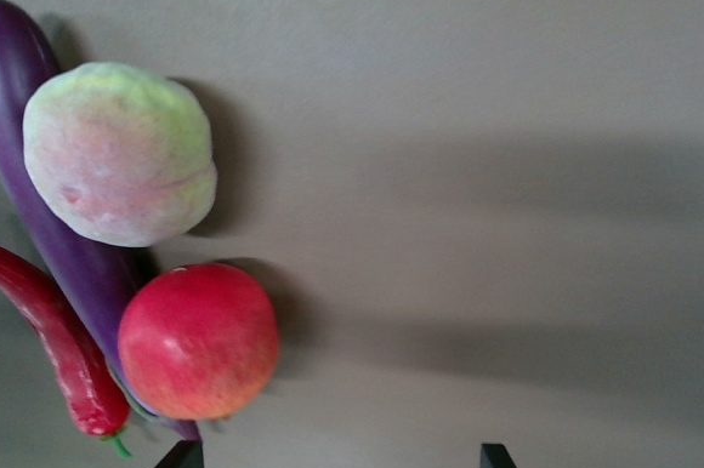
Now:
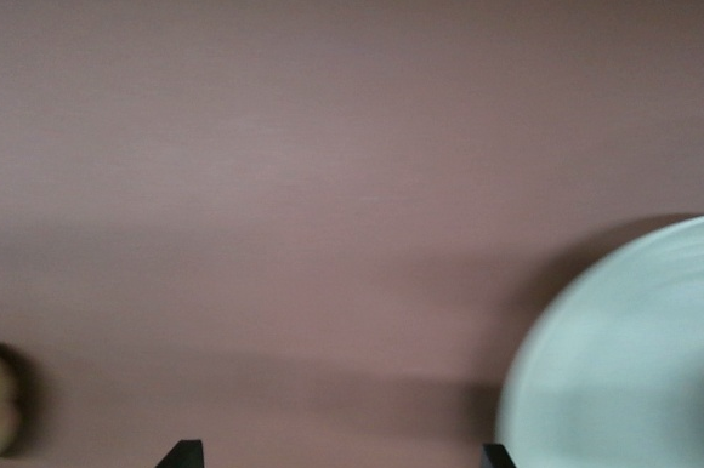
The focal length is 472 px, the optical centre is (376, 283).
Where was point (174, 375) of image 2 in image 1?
[439, 109]
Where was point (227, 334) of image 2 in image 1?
[528, 39]
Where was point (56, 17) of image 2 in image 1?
out of view
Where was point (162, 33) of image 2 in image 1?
out of view
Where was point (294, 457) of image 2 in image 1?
[598, 218]
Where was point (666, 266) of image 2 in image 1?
out of view
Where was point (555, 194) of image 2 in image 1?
out of view
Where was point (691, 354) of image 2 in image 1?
out of view
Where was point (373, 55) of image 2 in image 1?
out of view
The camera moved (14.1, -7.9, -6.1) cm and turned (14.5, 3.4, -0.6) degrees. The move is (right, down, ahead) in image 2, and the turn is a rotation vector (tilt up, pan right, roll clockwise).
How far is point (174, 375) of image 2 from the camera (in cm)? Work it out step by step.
Match in image 1: (439, 109)
Lens distortion: small
Without the rotation = (439, 109) rotated by (-14.5, -3.4, 0.6) degrees = (409, 237)
Parallax in x = 409 − 174 = 235 px
Pixels from centre = 409 − 376 = 33 px
Depth = (focal length × move right − pixels from centre × move ahead) ÷ parallax = (472 × 14.1 − 33 × (-6.1)) ÷ 235 = (6655.2 − (-201.3)) ÷ 235 = 6856.5 ÷ 235 = 29.2 cm
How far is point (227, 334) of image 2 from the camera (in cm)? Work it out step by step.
Match in image 1: (528, 39)
Lens distortion: small
Without the rotation = (528, 39) rotated by (-14.5, -3.4, 0.6) degrees = (487, 179)
Parallax in x = 487 − 227 = 260 px
Pixels from centre = 487 − 376 = 111 px
Depth = (focal length × move right − pixels from centre × move ahead) ÷ parallax = (472 × 14.1 − 111 × (-6.1)) ÷ 260 = (6655.2 − (-677.1)) ÷ 260 = 7332.3 ÷ 260 = 28.2 cm
